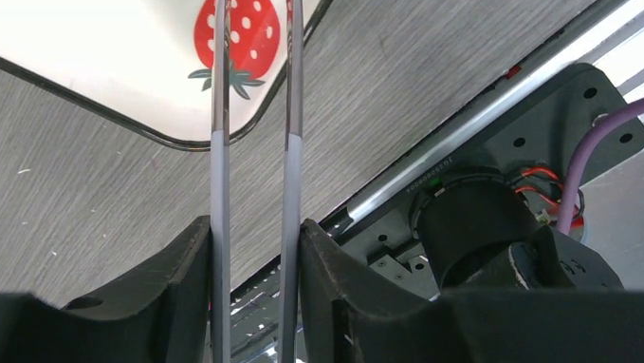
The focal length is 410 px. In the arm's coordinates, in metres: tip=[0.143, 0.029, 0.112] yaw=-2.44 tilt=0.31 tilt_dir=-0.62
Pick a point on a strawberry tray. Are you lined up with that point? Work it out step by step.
Strawberry tray: at (87, 16)
Going straight down, the gripper lands at: (271, 109)
Gap right in the picture ≈ -0.095 m
Gap up in the picture ≈ 0.052 m
Picture right, in the arm's axes = (cos(yaw), sin(yaw)) = (cos(-2.44), sin(-2.44)) = (-0.764, -0.645)
Picture up, in the arm's axes = (-sin(yaw), cos(yaw)) = (0.645, -0.764)
Move = gap right × picture right + gap up × picture up = -0.095 × (-0.764, -0.645) + 0.052 × (0.645, -0.764) = (0.106, 0.022) m
New position = tip + move = (0.143, 0.029) + (0.106, 0.022) = (0.249, 0.051) m
Length of the move = √(0.106² + 0.022²) = 0.108 m
Lined up (within 0.02 m)? 0.108 ≥ 0.02, so no
